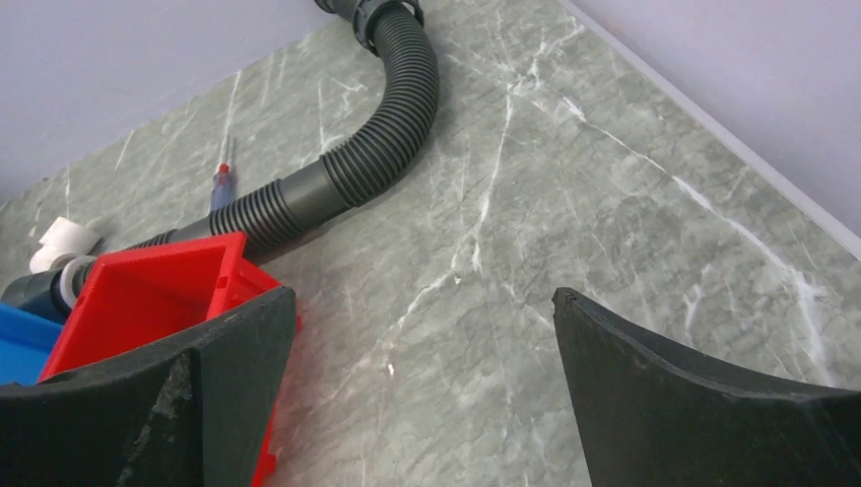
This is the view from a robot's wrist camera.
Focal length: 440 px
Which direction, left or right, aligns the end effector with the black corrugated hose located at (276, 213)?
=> left
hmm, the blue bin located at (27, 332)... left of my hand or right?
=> left
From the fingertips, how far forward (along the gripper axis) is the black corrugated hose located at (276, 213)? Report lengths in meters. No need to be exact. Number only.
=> 0.14
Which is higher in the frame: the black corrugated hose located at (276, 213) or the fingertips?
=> the black corrugated hose located at (276, 213)
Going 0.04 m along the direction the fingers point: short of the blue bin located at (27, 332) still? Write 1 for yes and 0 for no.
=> 1
